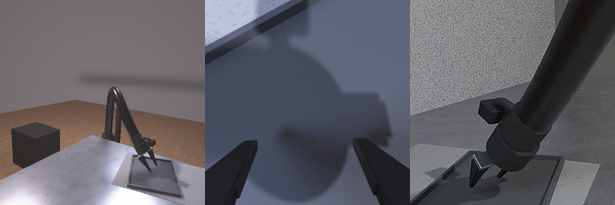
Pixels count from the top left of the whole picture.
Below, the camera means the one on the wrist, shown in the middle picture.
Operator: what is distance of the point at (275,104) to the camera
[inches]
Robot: ~5.3 in
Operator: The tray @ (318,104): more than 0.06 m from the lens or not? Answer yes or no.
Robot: yes
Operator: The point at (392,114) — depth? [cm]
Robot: ~12.8 cm
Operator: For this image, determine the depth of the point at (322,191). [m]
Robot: ~0.115 m
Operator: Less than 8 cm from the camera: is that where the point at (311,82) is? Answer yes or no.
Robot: no
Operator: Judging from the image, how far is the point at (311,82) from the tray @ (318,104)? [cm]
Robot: ~1.6 cm
